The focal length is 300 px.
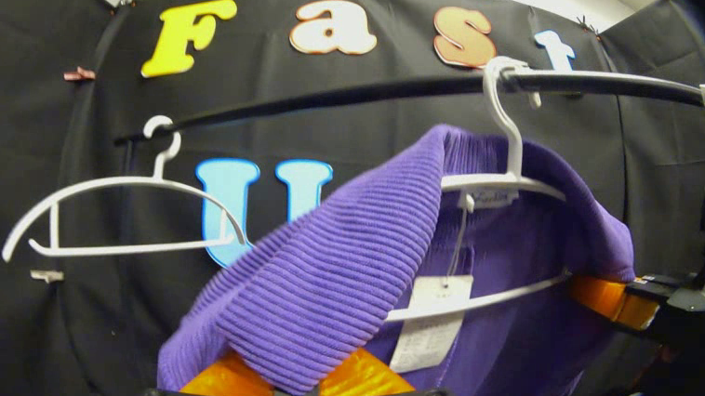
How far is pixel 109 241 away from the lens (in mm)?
635

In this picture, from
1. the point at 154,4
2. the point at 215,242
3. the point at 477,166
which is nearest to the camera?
the point at 477,166

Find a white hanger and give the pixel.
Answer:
[502, 187]

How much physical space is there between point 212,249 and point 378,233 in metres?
0.618

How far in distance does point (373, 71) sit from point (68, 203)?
3.436 ft

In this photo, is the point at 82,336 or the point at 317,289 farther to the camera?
the point at 82,336

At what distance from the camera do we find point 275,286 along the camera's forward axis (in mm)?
101

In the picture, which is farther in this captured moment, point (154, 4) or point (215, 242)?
point (154, 4)

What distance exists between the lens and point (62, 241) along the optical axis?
0.614m

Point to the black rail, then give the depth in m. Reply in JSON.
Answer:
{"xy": [372, 92], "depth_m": 0.216}

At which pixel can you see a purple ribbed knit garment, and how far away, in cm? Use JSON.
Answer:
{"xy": [335, 270], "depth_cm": 10.4}

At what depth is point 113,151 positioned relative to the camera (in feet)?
2.146

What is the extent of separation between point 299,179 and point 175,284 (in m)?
0.442

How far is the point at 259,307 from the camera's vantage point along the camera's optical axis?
9.5 cm

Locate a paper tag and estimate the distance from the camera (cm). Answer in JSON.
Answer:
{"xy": [432, 322], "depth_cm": 18.5}

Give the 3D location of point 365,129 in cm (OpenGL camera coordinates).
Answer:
(3.3, 18.1, -68.1)

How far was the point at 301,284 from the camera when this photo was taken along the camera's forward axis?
0.333 feet

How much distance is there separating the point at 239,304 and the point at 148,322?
0.805m

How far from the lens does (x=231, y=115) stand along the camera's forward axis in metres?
0.271

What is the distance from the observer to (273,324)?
0.091 meters

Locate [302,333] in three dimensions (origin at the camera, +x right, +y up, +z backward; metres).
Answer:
(-0.015, -0.052, -0.090)
